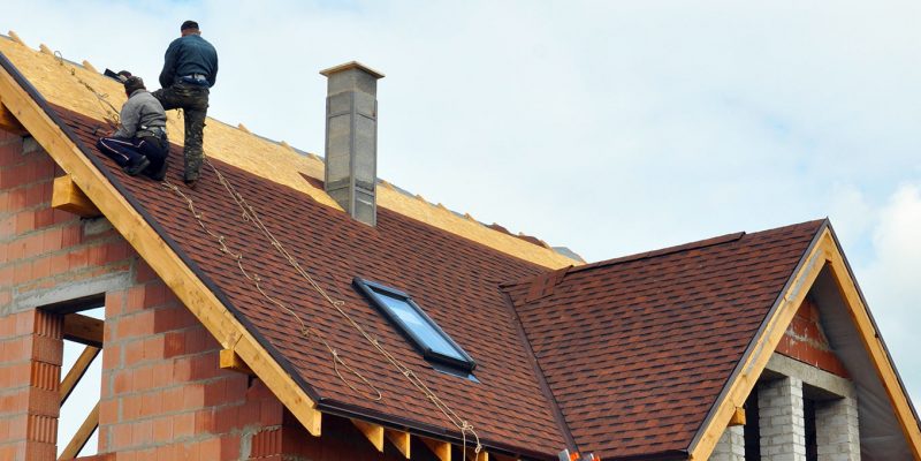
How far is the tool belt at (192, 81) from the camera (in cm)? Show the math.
Edge pixels: (178, 78), (209, 82)
Real size ≈ 30.7 cm
Size in pixels = √((209 - 178)² + (82 - 78)²) = 31 px
Focal length ≈ 1580 px
Depth = focal length · real size / size in pixels = 1580 · 30.7 / 31 = 1564.7 cm
